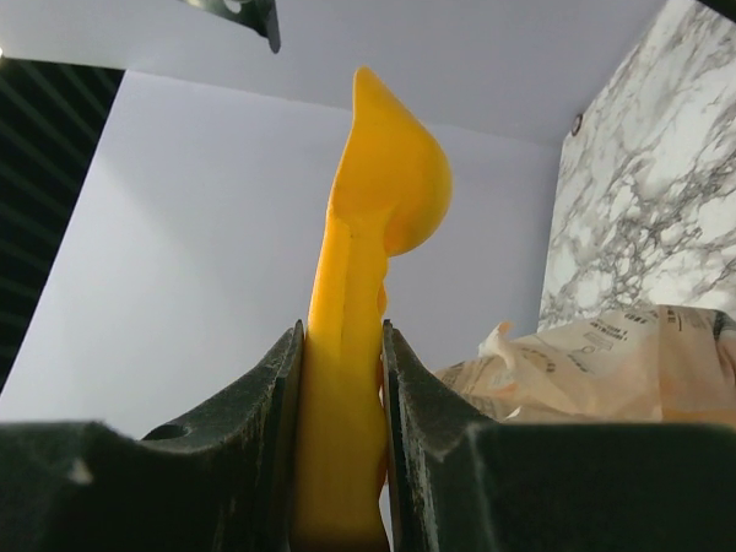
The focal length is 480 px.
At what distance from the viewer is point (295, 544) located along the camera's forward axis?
3.93 inches

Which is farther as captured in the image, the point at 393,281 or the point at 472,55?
the point at 393,281

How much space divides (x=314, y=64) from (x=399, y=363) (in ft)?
2.949

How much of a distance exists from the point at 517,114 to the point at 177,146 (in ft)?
2.210

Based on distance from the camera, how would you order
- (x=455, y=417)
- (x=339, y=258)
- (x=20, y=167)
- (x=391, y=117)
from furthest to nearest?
(x=20, y=167) → (x=391, y=117) → (x=339, y=258) → (x=455, y=417)

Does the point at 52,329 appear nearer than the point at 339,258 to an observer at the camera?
No

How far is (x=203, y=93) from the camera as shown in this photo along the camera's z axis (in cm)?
101.0

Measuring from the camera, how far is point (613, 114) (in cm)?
70.3

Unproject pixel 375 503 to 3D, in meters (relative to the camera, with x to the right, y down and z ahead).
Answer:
(0.002, 0.050, 0.104)

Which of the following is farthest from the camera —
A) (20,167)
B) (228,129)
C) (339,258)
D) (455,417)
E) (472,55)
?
(20,167)

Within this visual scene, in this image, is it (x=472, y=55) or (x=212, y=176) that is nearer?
(x=472, y=55)

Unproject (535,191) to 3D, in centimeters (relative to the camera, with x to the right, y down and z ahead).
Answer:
(32.8, -16.5, 94.6)

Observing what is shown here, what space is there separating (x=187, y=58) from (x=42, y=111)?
7.467 ft

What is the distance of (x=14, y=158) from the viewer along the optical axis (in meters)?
2.576

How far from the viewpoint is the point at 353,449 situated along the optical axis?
4.36 inches

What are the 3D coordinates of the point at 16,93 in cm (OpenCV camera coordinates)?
(-184.4, -95.5, 249.0)

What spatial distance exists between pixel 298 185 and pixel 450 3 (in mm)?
422

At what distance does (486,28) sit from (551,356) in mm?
622

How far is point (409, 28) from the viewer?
0.769 meters

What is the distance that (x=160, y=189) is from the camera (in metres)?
0.948

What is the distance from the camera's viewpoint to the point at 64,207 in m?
2.969

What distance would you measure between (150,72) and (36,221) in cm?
231.8

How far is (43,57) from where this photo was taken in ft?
3.576
